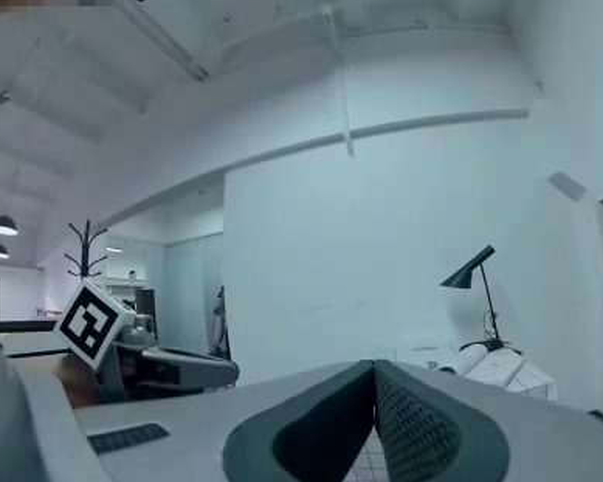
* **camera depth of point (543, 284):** 0.83 m
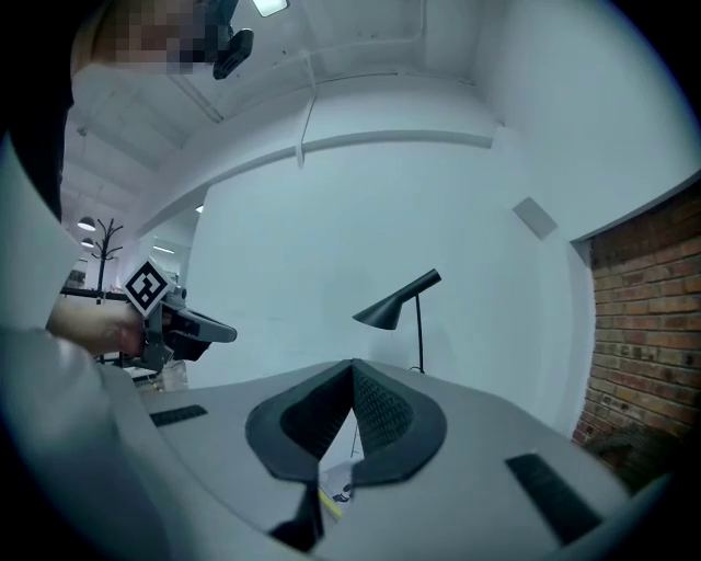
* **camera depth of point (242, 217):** 0.97 m
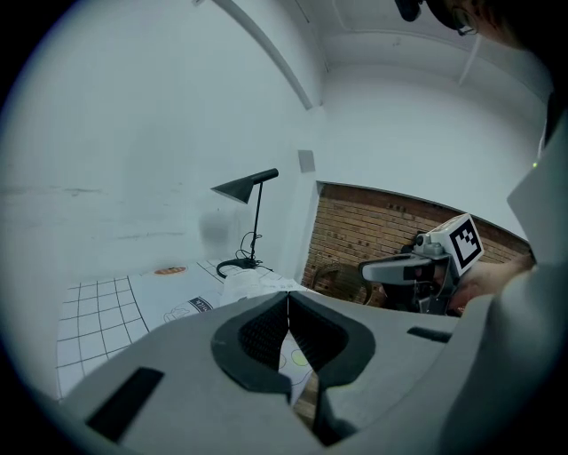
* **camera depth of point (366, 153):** 1.02 m
